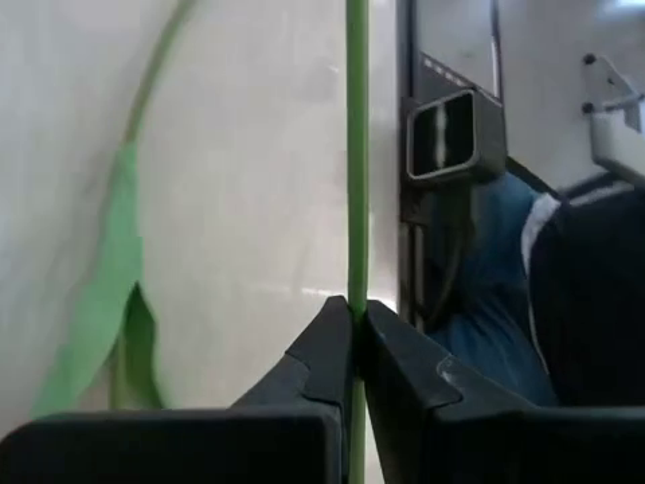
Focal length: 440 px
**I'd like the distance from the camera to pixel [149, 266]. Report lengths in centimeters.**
16.1 cm

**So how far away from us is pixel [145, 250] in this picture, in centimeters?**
16.1 cm

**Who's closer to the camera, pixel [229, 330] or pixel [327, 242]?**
pixel [229, 330]

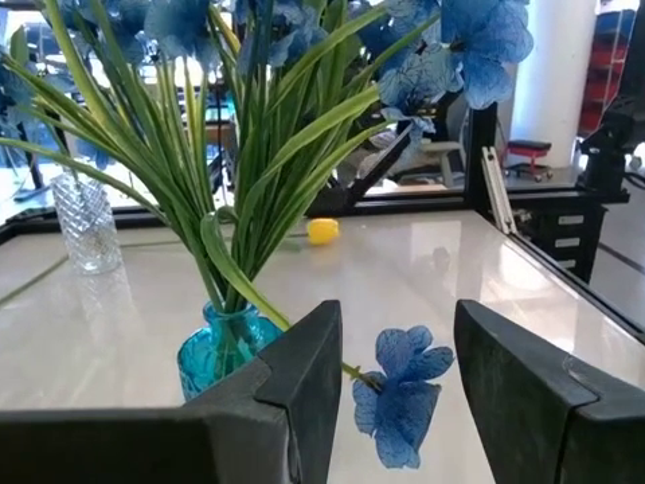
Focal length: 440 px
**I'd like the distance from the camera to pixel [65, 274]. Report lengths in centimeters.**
55.5 cm

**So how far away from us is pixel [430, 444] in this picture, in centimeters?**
27.9 cm

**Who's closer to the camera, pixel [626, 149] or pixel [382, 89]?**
pixel [382, 89]

